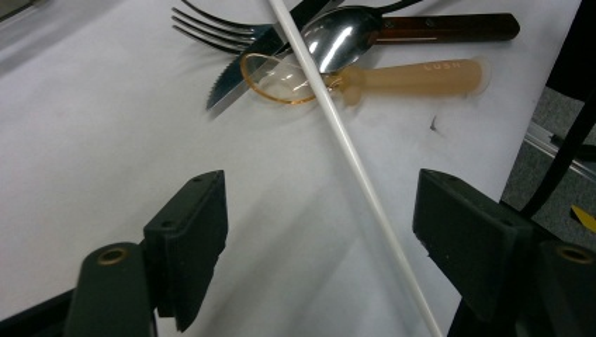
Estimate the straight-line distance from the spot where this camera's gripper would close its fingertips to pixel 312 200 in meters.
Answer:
0.023

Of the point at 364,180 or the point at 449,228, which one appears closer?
the point at 449,228

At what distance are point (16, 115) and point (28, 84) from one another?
16 millimetres

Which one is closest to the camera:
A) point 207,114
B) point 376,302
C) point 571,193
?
point 376,302

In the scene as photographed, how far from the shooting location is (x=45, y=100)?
0.135 meters

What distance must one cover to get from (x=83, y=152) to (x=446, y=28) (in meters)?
0.200

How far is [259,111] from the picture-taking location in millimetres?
149

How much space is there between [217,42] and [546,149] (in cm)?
135.3

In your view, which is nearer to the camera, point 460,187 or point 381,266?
point 460,187

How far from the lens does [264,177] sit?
136 millimetres

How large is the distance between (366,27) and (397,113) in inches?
1.92

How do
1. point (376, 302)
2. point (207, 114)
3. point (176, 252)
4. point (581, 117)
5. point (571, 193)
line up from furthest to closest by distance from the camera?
1. point (571, 193)
2. point (581, 117)
3. point (207, 114)
4. point (376, 302)
5. point (176, 252)

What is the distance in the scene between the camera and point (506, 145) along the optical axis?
0.164 meters

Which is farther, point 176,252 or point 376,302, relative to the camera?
point 376,302

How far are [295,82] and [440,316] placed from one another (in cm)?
12.5

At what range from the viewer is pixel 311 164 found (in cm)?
14.2

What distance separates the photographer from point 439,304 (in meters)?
0.125

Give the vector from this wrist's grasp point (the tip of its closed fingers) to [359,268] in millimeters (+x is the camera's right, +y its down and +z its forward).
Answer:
(16, 34, 13)

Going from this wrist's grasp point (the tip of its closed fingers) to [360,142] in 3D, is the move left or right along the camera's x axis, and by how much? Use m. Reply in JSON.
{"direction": "right", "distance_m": 0.021}

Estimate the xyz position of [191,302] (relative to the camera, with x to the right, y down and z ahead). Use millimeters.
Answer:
(-25, 31, 71)

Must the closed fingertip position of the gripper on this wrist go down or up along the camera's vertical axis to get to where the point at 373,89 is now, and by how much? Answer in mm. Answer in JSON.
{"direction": "up", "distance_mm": 47}

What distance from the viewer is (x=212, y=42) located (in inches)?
6.24

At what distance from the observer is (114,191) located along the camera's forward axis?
12.4 cm

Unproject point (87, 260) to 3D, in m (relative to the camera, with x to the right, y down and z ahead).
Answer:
(-0.043, 0.019, 0.062)

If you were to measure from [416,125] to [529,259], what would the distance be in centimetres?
10.6

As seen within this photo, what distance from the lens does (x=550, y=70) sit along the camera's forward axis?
194mm

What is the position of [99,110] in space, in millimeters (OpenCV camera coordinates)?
(-90, -27, 137)
